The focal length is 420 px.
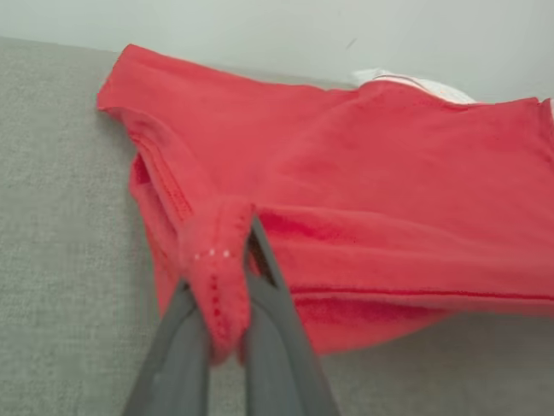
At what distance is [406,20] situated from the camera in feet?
1.876

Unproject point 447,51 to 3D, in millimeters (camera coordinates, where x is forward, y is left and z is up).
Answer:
(618, -242, 225)

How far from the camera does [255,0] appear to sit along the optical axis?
1.656 ft

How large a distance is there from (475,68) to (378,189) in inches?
19.11

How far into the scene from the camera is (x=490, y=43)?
62.4 cm

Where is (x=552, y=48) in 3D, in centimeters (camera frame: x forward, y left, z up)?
(65.4, -40.8, 23.9)

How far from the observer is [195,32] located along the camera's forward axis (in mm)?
512

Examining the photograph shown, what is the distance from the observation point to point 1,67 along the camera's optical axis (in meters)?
0.288

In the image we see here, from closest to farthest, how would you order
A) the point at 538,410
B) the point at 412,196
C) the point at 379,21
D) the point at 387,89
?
the point at 538,410, the point at 412,196, the point at 387,89, the point at 379,21

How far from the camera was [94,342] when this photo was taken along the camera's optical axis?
0.539 feet

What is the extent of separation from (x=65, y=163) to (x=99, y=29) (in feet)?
1.105

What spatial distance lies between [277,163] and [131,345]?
12.9 centimetres

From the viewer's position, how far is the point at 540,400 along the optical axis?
0.705ft

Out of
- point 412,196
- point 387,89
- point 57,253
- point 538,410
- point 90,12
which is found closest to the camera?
point 57,253

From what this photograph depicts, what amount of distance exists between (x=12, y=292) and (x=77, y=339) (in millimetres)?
37

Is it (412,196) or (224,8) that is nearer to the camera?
(412,196)

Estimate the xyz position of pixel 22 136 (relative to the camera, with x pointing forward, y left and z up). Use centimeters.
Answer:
(23.4, 15.6, 4.4)

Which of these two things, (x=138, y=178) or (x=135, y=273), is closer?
(x=135, y=273)

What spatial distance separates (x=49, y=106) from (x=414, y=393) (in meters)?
0.272

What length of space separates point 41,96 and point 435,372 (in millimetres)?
291

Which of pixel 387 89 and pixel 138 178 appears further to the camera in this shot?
pixel 387 89

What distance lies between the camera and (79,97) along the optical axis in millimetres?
282

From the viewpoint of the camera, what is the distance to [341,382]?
0.188m
